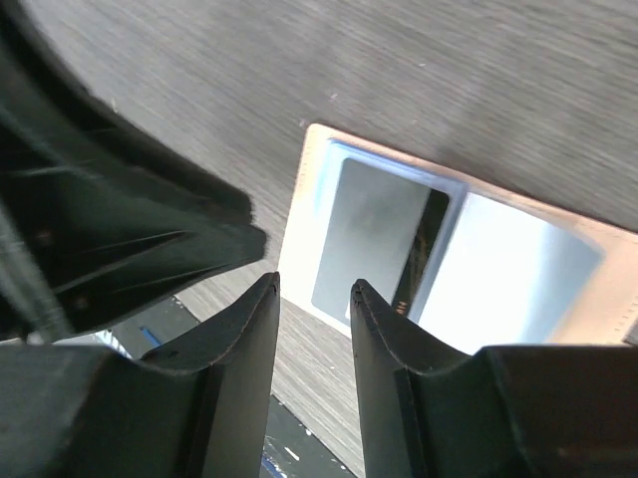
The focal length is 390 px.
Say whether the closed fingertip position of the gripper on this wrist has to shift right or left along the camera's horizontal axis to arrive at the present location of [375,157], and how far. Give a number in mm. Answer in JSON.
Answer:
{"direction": "right", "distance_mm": 28}

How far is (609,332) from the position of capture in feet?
0.489

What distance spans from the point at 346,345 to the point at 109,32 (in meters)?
0.264

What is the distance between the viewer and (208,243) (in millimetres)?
152

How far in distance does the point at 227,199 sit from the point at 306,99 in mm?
68

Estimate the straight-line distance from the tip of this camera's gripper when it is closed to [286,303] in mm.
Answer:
97

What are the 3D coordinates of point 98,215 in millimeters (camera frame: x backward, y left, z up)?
(-125, 72, 7)

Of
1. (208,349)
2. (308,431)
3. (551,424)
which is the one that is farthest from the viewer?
(308,431)

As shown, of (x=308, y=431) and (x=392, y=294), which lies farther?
(x=308, y=431)

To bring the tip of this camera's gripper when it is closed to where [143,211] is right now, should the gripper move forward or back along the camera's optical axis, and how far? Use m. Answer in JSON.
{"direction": "back", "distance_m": 0.018}

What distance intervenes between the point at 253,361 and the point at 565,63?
146mm

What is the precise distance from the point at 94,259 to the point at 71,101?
5.4 centimetres

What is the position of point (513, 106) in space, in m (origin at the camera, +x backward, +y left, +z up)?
(-0.150, -0.075, 0.051)

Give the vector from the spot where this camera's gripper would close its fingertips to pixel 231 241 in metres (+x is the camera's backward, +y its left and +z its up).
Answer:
(-0.007, 0.033, 0.017)

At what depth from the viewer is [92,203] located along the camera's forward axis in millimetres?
122

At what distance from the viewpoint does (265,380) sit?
4.45 inches

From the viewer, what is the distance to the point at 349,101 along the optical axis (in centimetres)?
18.6

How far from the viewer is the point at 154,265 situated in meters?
0.147

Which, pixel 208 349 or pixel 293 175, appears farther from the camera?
pixel 293 175

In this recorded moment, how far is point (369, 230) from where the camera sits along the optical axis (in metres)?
0.191

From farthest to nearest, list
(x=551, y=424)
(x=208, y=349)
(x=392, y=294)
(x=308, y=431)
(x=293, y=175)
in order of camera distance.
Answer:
(x=308, y=431) → (x=293, y=175) → (x=392, y=294) → (x=208, y=349) → (x=551, y=424)

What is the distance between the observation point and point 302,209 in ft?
0.693

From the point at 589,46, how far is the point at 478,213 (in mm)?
69

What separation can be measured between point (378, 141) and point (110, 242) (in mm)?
121

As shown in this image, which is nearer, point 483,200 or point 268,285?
point 268,285

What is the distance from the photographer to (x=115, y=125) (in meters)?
0.140

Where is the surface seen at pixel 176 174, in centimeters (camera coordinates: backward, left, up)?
(-15.8, 5.8, 2.6)
